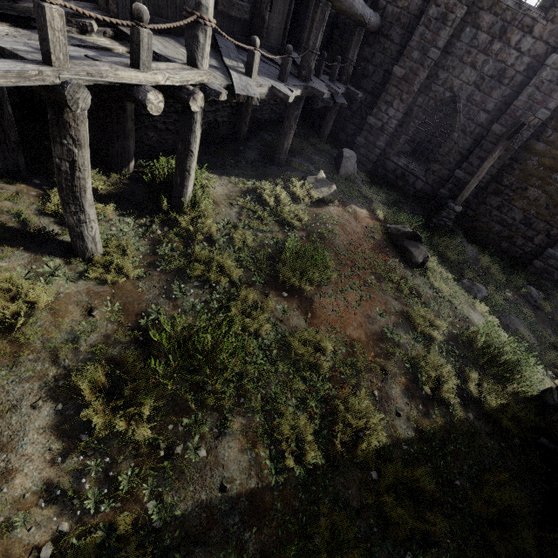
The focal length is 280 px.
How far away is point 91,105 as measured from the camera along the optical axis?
6.51m

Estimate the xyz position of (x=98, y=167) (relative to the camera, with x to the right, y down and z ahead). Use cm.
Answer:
(-448, -275, 690)

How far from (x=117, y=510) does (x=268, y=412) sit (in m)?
2.17

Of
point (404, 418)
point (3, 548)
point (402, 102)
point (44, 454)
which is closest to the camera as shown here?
point (3, 548)

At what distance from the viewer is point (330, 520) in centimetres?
379

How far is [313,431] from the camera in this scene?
453 cm

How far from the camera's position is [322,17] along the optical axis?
7371 millimetres

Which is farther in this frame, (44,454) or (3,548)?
(44,454)

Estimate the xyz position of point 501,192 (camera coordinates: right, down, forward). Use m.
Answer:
(9.96, -3.88, 12.47)

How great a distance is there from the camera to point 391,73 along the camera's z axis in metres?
11.9

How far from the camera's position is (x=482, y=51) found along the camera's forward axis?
34.9 ft

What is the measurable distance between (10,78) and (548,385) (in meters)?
11.6

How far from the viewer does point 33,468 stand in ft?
10.5

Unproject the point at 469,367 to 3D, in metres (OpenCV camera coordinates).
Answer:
(4.26, 1.98, 6.24)

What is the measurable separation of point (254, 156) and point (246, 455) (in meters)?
9.26

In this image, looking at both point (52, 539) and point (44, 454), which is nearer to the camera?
point (52, 539)

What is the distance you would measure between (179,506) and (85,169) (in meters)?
4.79

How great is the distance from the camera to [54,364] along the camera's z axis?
390 centimetres

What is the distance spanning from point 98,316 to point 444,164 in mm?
14715

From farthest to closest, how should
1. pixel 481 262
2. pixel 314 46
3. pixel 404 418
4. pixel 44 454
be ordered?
pixel 481 262, pixel 314 46, pixel 404 418, pixel 44 454

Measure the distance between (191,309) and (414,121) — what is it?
13.2 metres

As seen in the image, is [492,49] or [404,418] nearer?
[404,418]

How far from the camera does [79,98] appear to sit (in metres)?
3.35
